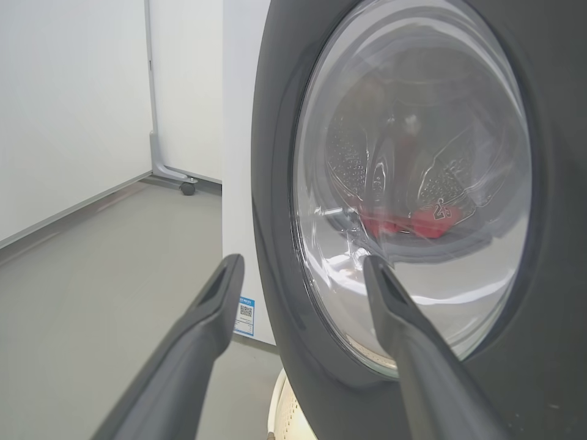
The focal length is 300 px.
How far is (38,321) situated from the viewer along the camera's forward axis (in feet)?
1.726

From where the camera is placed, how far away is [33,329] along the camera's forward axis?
0.511 meters

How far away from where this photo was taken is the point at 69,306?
0.569 m

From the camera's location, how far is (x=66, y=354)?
1.629 feet

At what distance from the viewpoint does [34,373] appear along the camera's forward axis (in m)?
0.456

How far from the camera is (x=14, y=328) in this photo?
500 mm
